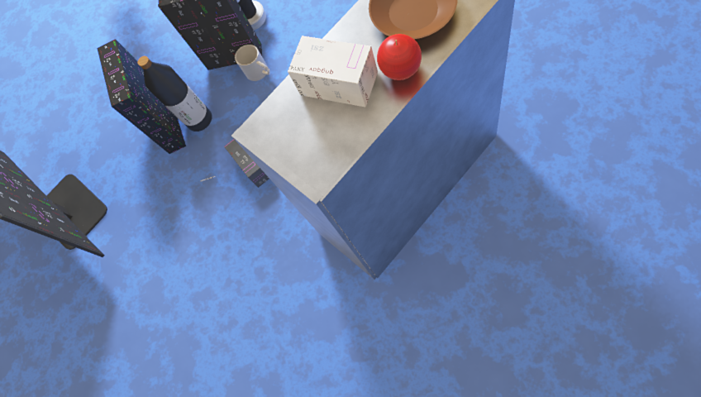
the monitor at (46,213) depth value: 1.3 m.
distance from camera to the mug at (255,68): 1.6 m.
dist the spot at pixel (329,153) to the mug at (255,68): 0.9 m.
